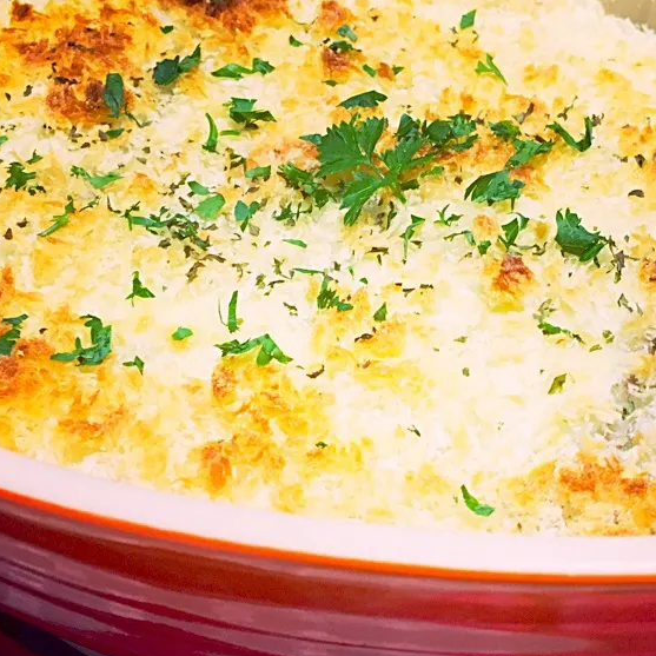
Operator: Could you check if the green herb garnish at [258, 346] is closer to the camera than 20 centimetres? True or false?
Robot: False.
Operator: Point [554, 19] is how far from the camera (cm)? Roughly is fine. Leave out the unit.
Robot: 46
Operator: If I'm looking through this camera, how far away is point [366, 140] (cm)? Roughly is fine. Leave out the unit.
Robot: 39
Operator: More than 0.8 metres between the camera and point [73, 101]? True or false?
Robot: False.
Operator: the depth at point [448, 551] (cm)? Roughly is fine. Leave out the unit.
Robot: 28
